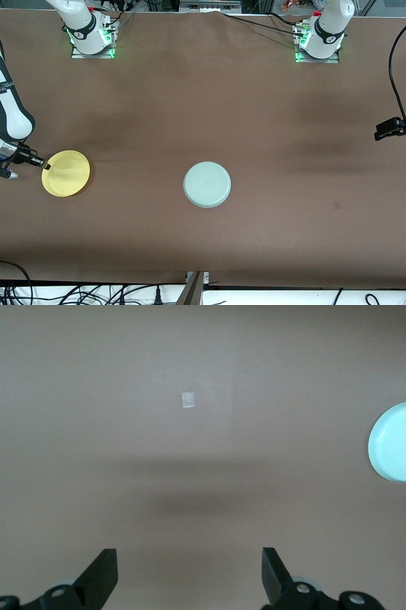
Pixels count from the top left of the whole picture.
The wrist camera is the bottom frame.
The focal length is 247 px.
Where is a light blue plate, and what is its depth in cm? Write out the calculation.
Location: (390, 442)
Edge pixels: (387, 410), (387, 479)
Span in pixels = 479 - 410 = 69 px
Real span ~ 15.3 cm
Depth = focal length * real span / span in pixels = 247 * 15.3 / 69 = 54.8 cm
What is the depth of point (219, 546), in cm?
57.1
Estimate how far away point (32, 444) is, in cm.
51.1
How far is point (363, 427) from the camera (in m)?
0.535
